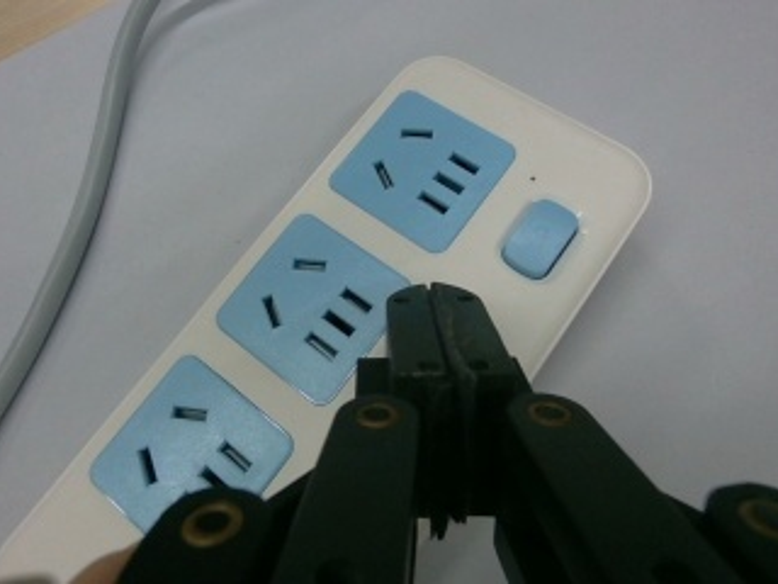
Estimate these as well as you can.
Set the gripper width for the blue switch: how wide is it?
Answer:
around 1.1 centimeters
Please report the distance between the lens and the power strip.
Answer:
around 12.4 centimeters
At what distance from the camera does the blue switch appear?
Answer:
around 11.8 centimeters
